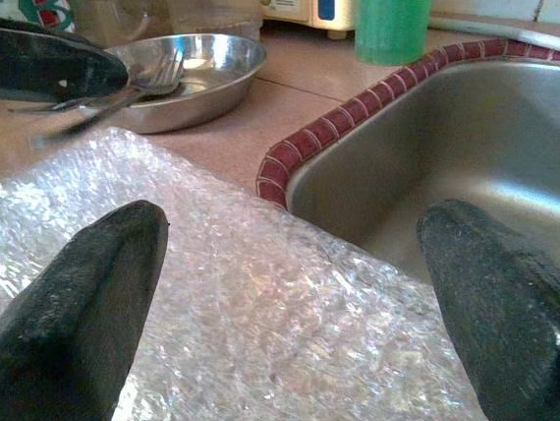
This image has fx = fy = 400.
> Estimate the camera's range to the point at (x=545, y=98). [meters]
0.36 meters
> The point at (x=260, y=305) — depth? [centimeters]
13 centimeters
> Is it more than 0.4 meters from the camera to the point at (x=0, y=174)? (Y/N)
N
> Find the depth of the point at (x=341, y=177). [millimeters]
293 millimeters
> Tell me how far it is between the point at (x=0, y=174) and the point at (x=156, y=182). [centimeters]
13 centimeters
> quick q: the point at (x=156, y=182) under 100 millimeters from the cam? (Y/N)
N
